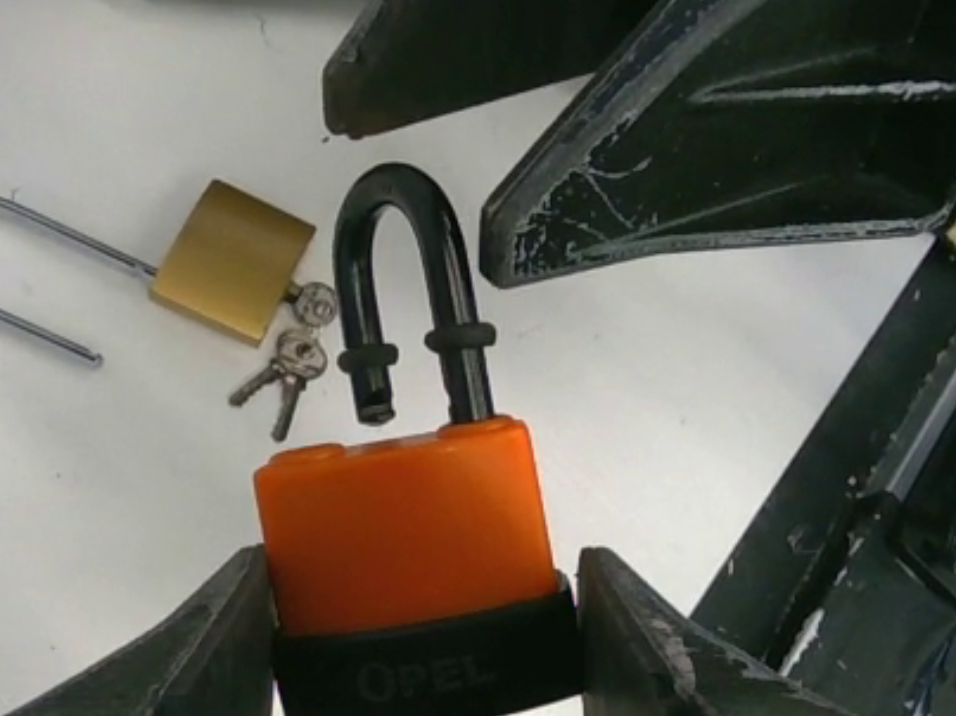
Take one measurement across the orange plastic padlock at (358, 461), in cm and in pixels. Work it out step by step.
Physical size ≈ 3.9 cm
Opposite edges: (256, 488), (518, 420)
Apparent size = √((518 − 256)² + (488 − 420)²) = 271 px
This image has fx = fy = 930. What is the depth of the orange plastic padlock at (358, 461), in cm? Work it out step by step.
Depth = focal length × physical size / apparent size = 930 × 3.9 / 271 = 13.4 cm
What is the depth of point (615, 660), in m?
0.107
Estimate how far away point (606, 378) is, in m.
0.408
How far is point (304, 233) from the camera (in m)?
0.363
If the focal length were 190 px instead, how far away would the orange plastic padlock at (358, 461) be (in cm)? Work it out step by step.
Depth = focal length × physical size / apparent size = 190 × 3.9 / 271 = 2.7 cm
